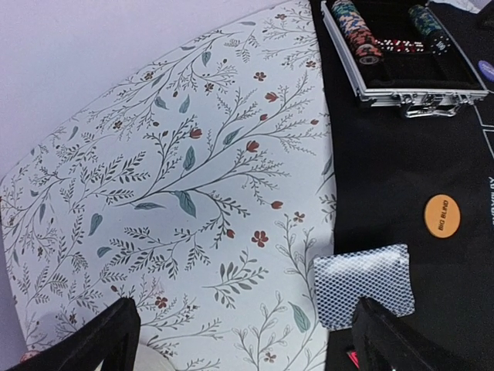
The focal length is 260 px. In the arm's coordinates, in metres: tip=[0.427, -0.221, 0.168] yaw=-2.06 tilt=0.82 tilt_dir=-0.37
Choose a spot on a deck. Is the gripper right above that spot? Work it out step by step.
Deck: at (363, 286)
Spot straight below the gripper: (266, 292)
Offset right in the picture ≈ 0.090 m
Offset up in the picture ≈ 0.003 m
Picture right, in the arm's axes = (cos(yaw), sin(yaw)) = (cos(-2.06), sin(-2.06)) = (-0.470, -0.883)
Picture up, in the arm's axes = (-sin(yaw), cos(yaw)) = (0.883, -0.470)
Move = offset right × picture right + offset up × picture up = 0.090 × (-0.470, -0.883) + 0.003 × (0.883, -0.470) = (-0.040, -0.081) m
Goal = tip + move = (0.427, -0.221) + (-0.040, -0.081) = (0.387, -0.302) m
Distance to move = √((-0.040)² + (-0.081)²) = 0.090 m
Lined up (within 0.02 m)? 0.090 ≥ 0.02, so no
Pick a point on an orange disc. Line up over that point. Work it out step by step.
Orange disc: at (442, 216)
Spot straight below the gripper: (266, 292)
Offset right in the picture ≈ 0.201 m
Offset up in the picture ≈ 0.064 m
Picture right, in the arm's axes = (cos(yaw), sin(yaw)) = (cos(-2.06), sin(-2.06)) = (-0.470, -0.883)
Picture up, in the arm's axes = (-sin(yaw), cos(yaw)) = (0.883, -0.470)
Move = offset right × picture right + offset up × picture up = 0.201 × (-0.470, -0.883) + 0.064 × (0.883, -0.470) = (-0.038, -0.208) m
Goal = tip + move = (0.427, -0.221) + (-0.038, -0.208) = (0.389, -0.429) m
Distance to move = √((-0.038)² + (-0.208)²) = 0.211 m
Already lined up (within 0.02 m)? 0.211 ≥ 0.02, so no
